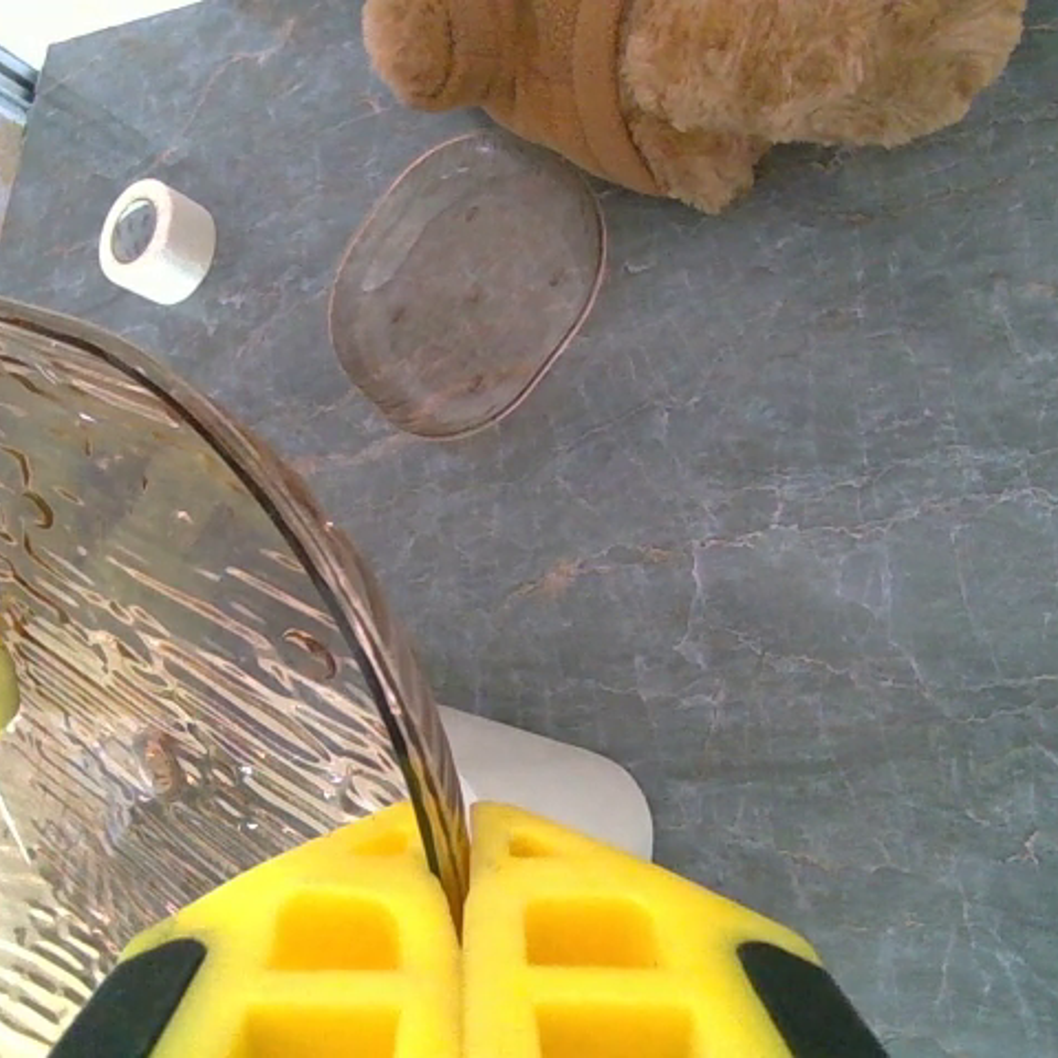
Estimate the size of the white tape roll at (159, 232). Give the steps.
Actual size ≈ 7.3 cm
Opposite edges: (106, 217), (207, 267)
Size in the image = √((207 - 106)² + (267 - 217)²) = 113 px
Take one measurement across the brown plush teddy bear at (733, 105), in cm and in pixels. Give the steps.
Actual size ≈ 18.6 cm
Opposite edges: (417, 105), (968, 105)
Size in the image = 968 - 417 = 551 px
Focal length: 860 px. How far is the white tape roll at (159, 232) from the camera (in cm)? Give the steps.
Distance = focal length · actual size / size in the image = 860 · 7.3 / 113 = 55.6 cm
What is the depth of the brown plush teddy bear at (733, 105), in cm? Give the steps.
Distance = focal length · actual size / size in the image = 860 · 18.6 / 551 = 29.0 cm
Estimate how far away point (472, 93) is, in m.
0.327
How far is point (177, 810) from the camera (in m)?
0.135
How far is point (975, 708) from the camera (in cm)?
28.8
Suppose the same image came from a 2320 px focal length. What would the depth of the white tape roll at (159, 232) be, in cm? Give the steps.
Distance = focal length · actual size / size in the image = 2320 · 7.3 / 113 = 149.9 cm
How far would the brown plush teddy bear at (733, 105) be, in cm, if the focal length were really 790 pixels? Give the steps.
Distance = focal length · actual size / size in the image = 790 · 18.6 / 551 = 26.7 cm
